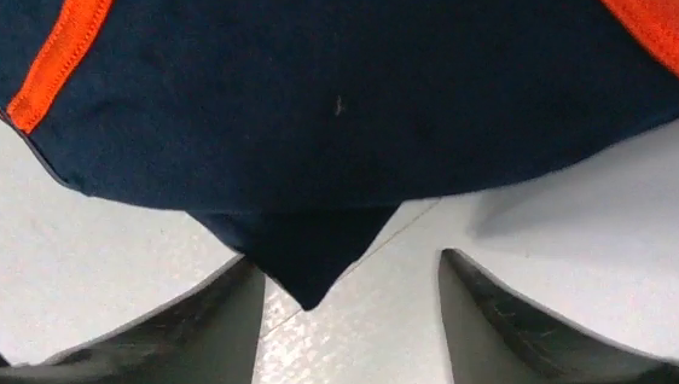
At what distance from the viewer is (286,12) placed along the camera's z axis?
12.4cm

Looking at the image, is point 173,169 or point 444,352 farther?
point 444,352

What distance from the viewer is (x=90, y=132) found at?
0.486 feet

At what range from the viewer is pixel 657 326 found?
14.5 centimetres

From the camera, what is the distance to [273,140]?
5.30 inches

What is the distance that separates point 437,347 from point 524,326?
3.64 inches

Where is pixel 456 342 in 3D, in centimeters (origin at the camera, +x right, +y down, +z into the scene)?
(2.8, 3.6, 12.3)

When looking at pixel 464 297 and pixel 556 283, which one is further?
pixel 556 283

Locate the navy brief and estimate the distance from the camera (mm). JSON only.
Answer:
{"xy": [320, 64], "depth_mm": 126}

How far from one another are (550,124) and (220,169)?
0.084 m

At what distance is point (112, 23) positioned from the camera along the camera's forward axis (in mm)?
136

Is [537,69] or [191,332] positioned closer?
[191,332]

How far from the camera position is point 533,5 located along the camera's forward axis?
0.113 meters

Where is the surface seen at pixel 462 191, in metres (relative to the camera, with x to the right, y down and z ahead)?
(0.032, 0.000, 0.134)

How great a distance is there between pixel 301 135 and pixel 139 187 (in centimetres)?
5.1

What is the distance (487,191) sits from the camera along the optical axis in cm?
14.8

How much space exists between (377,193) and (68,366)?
0.281 ft

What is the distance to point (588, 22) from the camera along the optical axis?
110 millimetres
